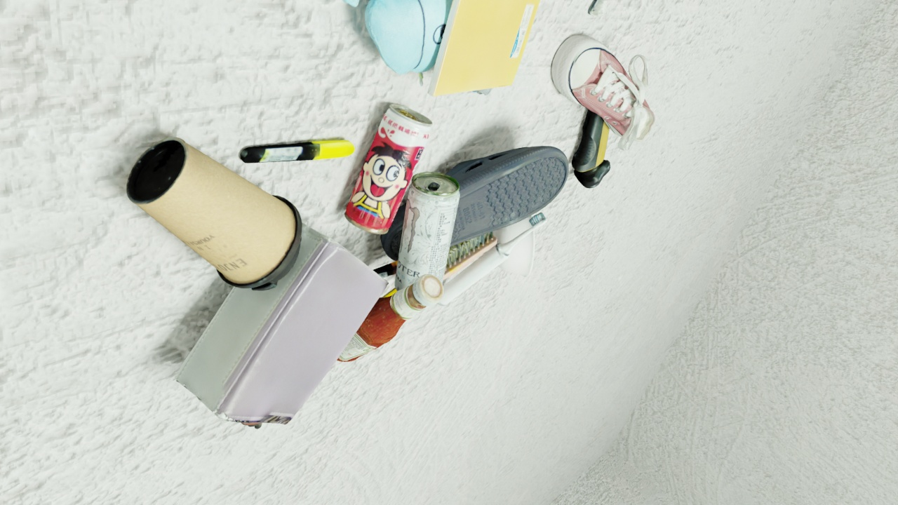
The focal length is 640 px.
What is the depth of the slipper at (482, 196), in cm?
82.9
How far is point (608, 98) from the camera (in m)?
0.873
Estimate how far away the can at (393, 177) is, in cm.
69.5
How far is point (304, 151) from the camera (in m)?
0.610
